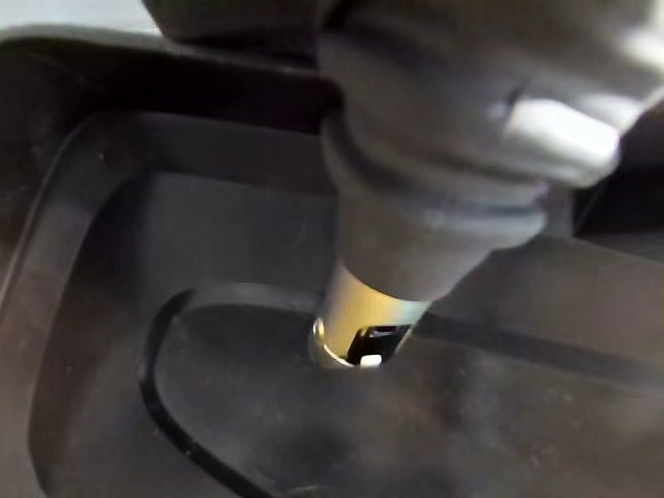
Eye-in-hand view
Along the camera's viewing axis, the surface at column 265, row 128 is 16 cm out.
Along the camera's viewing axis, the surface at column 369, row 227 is 8 cm out.
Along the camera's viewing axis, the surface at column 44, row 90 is 17 cm out.
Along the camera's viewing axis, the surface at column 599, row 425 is 17 cm out.
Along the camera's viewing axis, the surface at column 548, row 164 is 6 cm out.
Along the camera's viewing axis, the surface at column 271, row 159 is 17 cm out.
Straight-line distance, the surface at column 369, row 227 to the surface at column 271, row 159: 11 cm.
